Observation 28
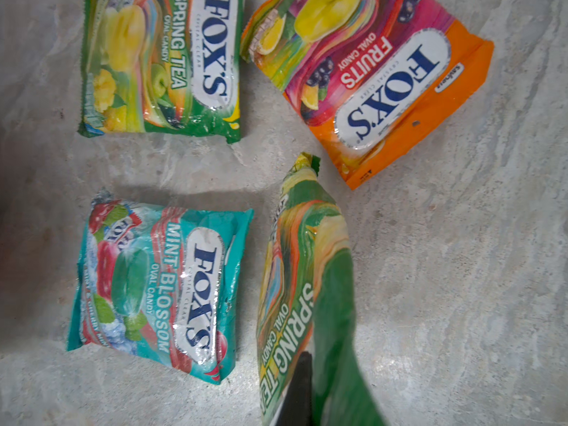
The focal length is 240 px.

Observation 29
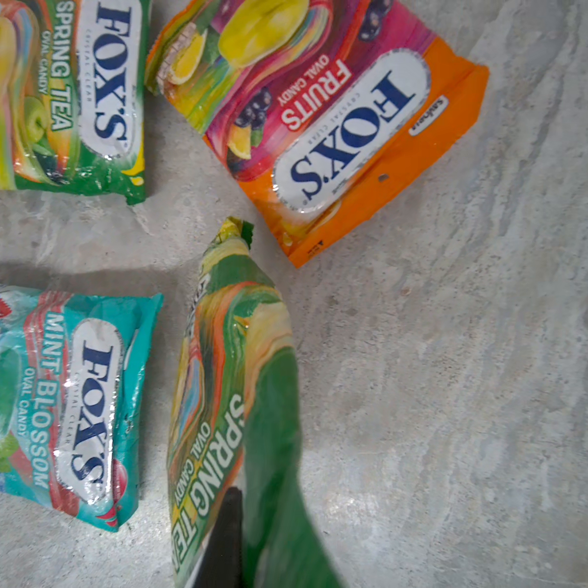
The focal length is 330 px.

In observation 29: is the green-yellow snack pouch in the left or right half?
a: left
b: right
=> a
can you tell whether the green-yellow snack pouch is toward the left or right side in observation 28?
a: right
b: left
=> b
